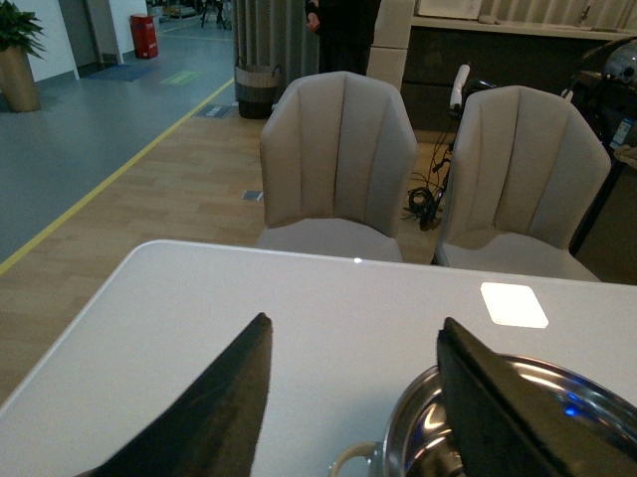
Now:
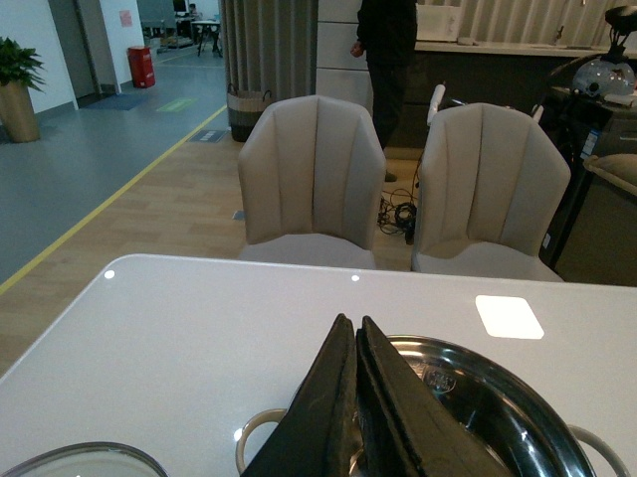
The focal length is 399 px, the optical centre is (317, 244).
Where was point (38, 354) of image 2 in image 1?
[65, 350]
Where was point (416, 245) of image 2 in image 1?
[443, 234]
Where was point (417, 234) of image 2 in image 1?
[445, 222]
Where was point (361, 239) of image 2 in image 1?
[385, 227]
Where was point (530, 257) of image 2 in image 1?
[560, 251]
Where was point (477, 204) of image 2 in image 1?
[507, 192]
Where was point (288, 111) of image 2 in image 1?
[313, 88]
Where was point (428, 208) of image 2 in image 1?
[458, 195]
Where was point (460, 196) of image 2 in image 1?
[490, 184]
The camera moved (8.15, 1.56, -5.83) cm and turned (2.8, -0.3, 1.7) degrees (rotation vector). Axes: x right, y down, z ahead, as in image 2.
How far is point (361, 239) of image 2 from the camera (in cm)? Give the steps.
Same point in image 1: (385, 227)
Lens distortion: small
With the camera's turn undone = (385, 227) rotated by (-2.8, 0.3, -1.7) degrees = (387, 244)
Shift in x = 387 - 361 = 26 px
Pixels from centre = 387 - 317 = 70 px
Depth = (focal length · move right - pixels from centre · move ahead) / shift = (399 · 8.15 - 70 · (-5.83)) / 26 = (3251.85 - (-408.1)) / 26 = 3659.95 / 26 = 140.8 cm
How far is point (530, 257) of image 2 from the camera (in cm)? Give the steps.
Same point in image 1: (560, 251)
Lens distortion: small
With the camera's turn undone = (560, 251) rotated by (-2.8, 0.3, -1.7) degrees = (564, 263)
Shift in x = 564 - 530 = 34 px
Pixels from centre = 564 - 317 = 247 px
Depth = (focal length · move right - pixels from centre · move ahead) / shift = (399 · 8.15 - 247 · (-5.83)) / 34 = (3251.85 - (-1440.01)) / 34 = 4691.86 / 34 = 138.0 cm
